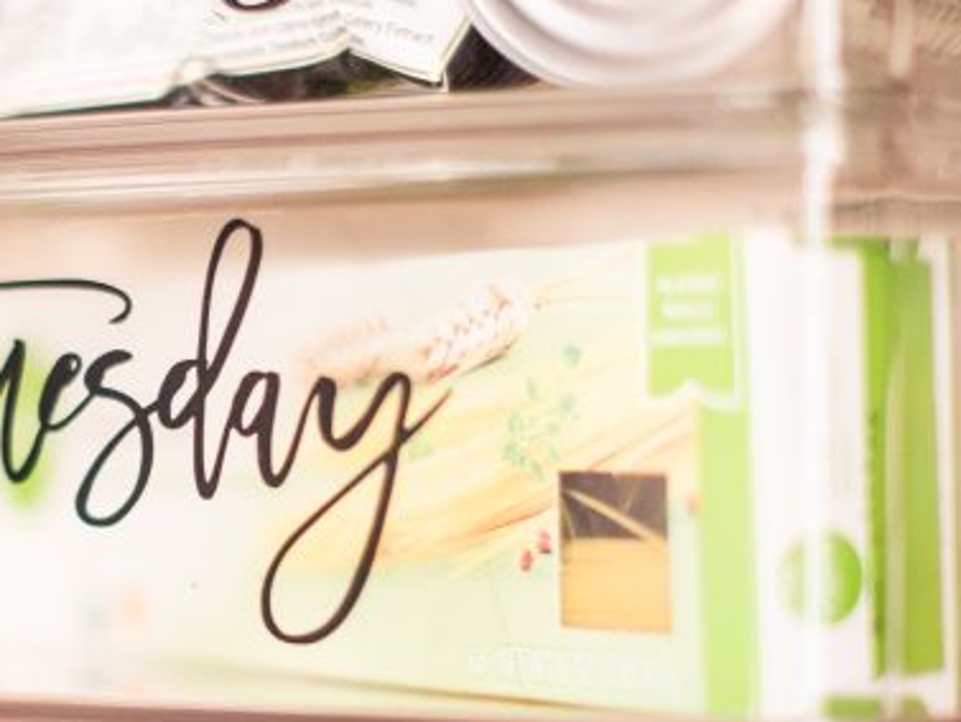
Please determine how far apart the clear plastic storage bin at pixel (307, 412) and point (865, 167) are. Estimated: 0.102 m.
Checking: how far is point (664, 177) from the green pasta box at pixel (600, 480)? Best guess: 0.048 m.
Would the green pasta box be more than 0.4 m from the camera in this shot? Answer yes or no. yes
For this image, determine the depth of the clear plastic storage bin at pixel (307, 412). Depth: 0.687 m.
